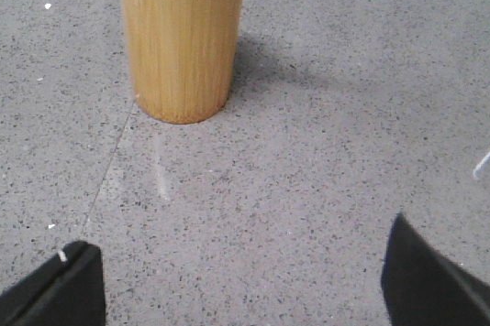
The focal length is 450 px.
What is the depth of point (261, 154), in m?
0.35
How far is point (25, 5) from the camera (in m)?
0.42
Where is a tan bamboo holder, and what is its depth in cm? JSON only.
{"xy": [181, 7], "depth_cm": 26.6}
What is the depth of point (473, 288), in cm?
8.4
